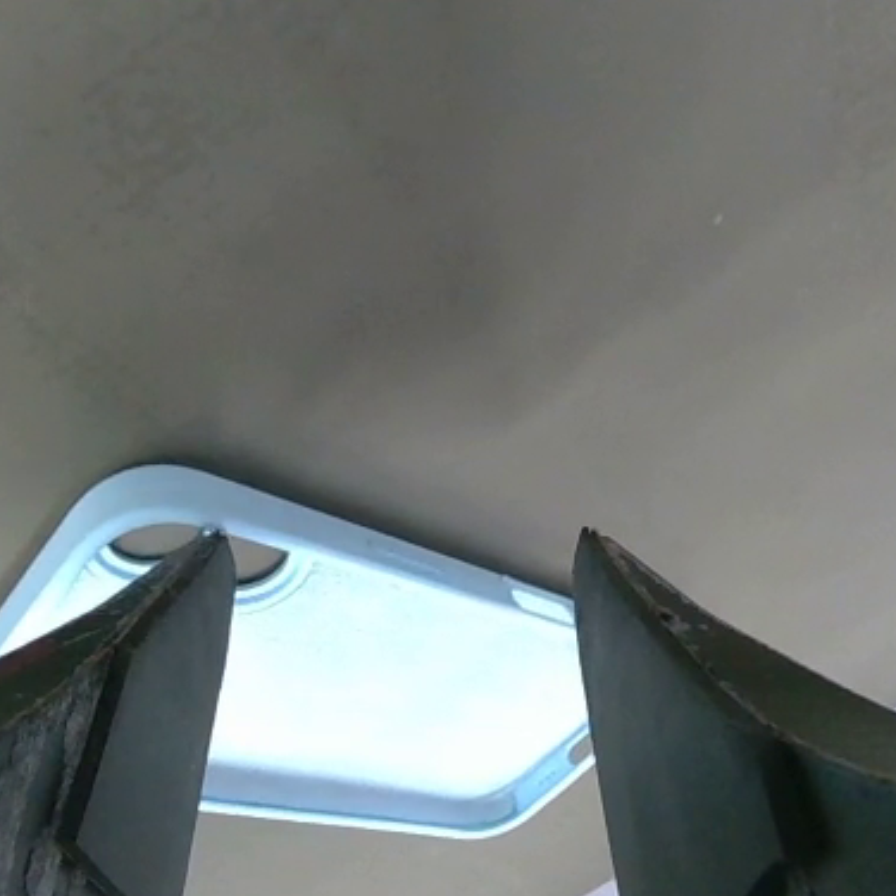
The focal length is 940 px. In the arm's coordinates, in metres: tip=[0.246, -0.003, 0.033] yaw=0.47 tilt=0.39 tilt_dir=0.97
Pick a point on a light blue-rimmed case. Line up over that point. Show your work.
Light blue-rimmed case: pixel (153, 494)
Going straight down, the gripper lands at: (361, 469)
Error right in the picture: about -0.035 m
Error up in the picture: about 0.010 m (measured parallel to the ground, though from here the point appears below the landing spot)
Picture right, in the arm's axes = (cos(yaw), sin(yaw)) = (cos(0.47), sin(0.47)) = (0.892, 0.453)
Picture up, in the arm's axes = (-sin(yaw), cos(yaw)) = (-0.453, 0.892)
Move = error right * picture right + error up * picture up = -0.035 * (0.892, 0.453) + 0.010 * (-0.453, 0.892) = (-0.036, -0.007) m
Goal = tip + move = (0.246, -0.003) + (-0.036, -0.007) = (0.210, -0.010) m
Length of the move = sqrt((-0.036)^2 + (-0.007)^2) = 0.037 m
Lined up before moving (within 0.02 m)? 0.037 >= 0.02, so no
